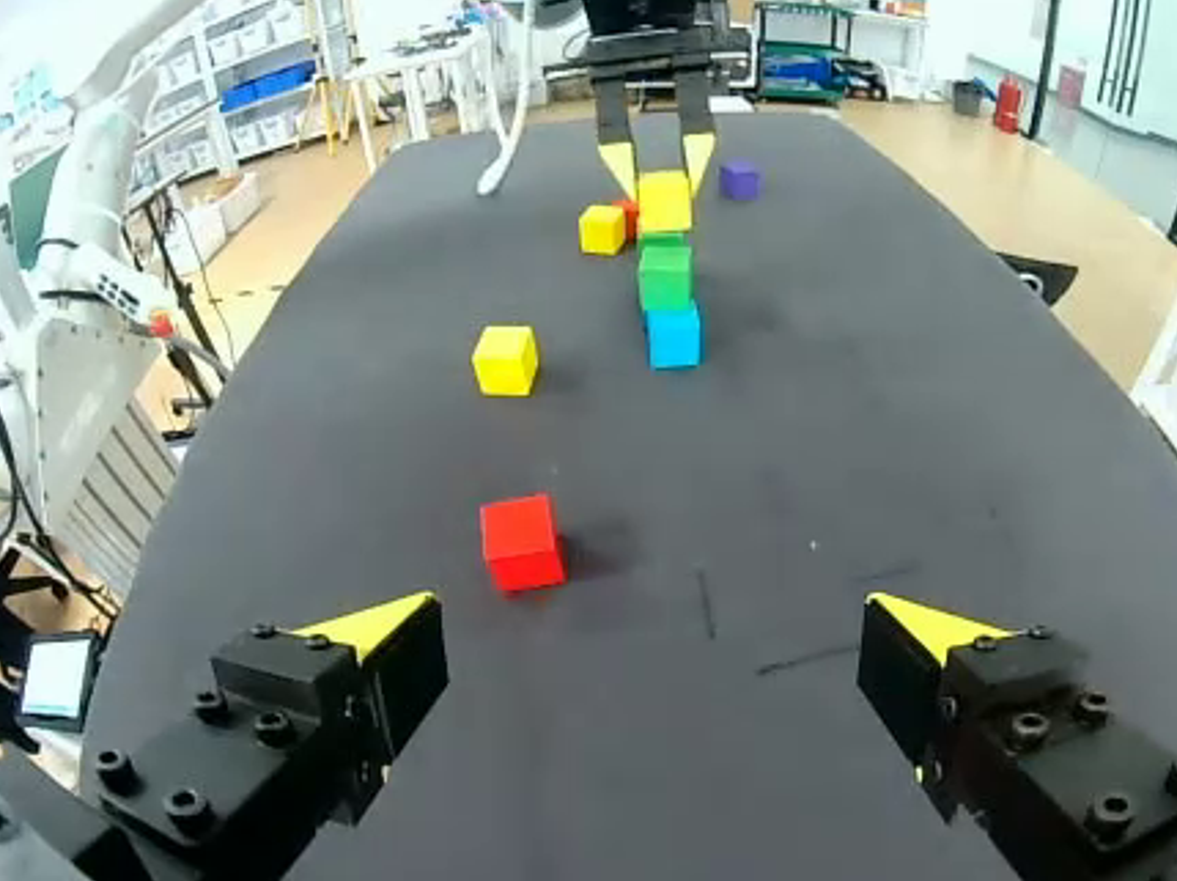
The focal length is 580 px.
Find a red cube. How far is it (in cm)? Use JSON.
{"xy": [519, 536], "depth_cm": 23.4}
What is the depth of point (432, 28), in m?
2.417
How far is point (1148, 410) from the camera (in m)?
1.229
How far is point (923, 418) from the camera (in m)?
0.327
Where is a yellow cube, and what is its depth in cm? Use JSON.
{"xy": [503, 358], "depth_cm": 32.4}
